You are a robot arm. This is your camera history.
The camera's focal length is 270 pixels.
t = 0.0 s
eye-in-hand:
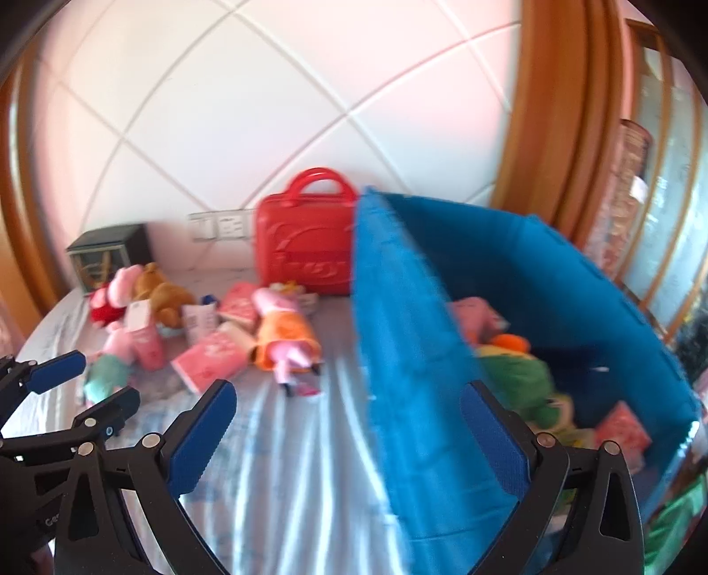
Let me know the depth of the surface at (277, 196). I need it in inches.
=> 21.0 inches
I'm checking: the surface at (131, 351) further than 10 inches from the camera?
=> yes
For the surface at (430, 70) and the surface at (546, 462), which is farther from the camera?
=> the surface at (430, 70)
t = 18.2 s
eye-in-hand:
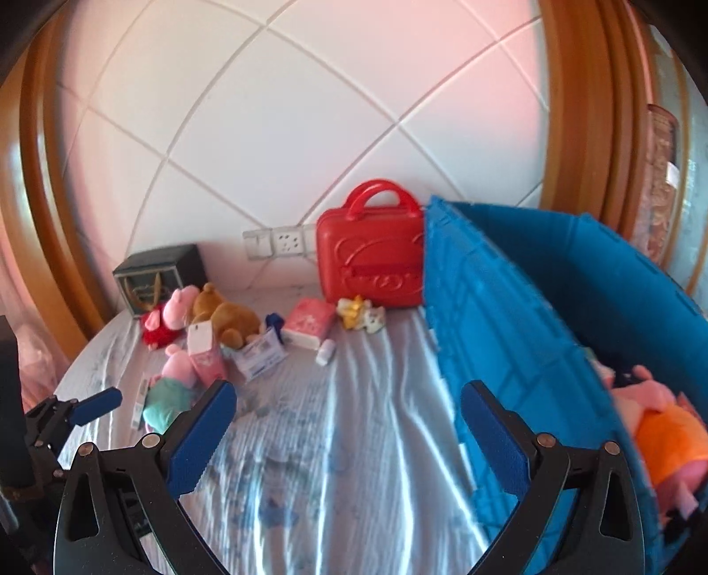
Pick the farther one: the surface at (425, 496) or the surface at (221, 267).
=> the surface at (221, 267)
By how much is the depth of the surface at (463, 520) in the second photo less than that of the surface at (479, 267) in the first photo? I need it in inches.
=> 12.2 inches
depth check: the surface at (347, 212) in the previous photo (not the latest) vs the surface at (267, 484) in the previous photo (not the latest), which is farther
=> the surface at (347, 212) in the previous photo (not the latest)
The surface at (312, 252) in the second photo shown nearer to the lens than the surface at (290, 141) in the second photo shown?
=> no
